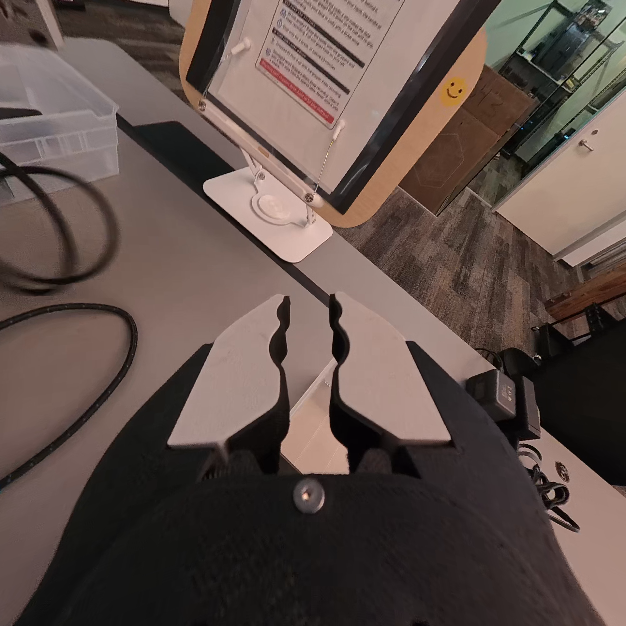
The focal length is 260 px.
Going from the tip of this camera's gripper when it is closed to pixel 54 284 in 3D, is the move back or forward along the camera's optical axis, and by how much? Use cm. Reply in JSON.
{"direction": "forward", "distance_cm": 15.7}

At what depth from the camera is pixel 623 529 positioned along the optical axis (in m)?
0.49

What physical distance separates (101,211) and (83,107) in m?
0.14

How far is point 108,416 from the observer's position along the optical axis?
26.2 cm

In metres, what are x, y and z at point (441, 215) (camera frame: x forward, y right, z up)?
(2.602, 1.275, 0.968)

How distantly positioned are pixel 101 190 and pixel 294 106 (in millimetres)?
305

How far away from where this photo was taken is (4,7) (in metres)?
0.16

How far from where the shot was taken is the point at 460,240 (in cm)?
246.6

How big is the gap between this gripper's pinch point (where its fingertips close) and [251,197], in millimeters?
435

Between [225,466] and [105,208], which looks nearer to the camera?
[225,466]

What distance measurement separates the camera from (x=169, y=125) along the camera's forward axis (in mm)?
521

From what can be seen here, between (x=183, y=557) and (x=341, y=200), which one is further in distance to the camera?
(x=341, y=200)

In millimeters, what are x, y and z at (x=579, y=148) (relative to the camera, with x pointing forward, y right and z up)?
(2642, 2684, 1658)

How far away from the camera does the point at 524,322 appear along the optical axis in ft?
7.06

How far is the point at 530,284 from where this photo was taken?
101.64 inches

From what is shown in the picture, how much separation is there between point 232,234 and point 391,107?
288 millimetres

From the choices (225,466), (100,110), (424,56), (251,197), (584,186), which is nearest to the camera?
(225,466)

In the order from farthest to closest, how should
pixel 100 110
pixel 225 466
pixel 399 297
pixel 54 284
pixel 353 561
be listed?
pixel 399 297
pixel 100 110
pixel 54 284
pixel 225 466
pixel 353 561

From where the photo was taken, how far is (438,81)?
26.9cm

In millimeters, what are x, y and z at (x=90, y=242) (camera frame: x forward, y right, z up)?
(342, -290, 92)

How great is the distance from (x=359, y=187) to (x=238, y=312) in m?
0.23

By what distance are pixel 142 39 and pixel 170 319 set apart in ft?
9.95

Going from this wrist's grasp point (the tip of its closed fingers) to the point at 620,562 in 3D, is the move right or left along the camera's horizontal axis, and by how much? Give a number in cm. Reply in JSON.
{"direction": "right", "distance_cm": 52.5}

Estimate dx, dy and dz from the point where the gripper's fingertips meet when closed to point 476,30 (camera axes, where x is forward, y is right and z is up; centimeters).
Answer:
(10.1, 15.5, 25.7)

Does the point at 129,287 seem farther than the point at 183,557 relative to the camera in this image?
Yes

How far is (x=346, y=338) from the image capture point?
0.320 ft

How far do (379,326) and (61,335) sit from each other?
344mm
